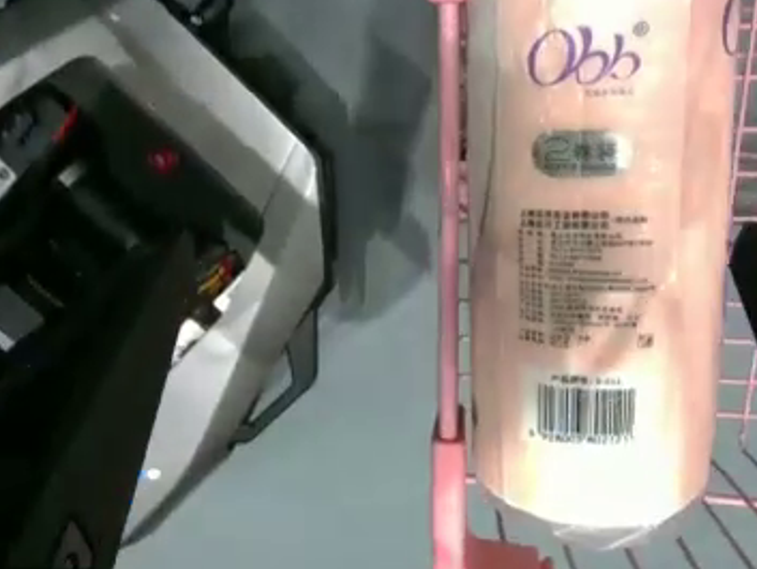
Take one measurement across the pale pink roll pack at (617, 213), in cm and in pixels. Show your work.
Real size: about 7.4 cm
Edge pixels: (470, 208), (727, 218)
Size in the image = sqrt((727 - 470)^2 + (218 - 208)^2) = 257 px
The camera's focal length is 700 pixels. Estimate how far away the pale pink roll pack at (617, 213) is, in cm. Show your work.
Distance from the camera = focal length * real size / size in the image = 700 * 7.4 / 257 = 20.2 cm
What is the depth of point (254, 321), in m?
0.776
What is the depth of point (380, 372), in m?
1.030
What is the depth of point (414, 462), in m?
1.065
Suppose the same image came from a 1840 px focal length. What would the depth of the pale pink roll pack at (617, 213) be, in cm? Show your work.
Distance from the camera = focal length * real size / size in the image = 1840 * 7.4 / 257 = 53.0 cm
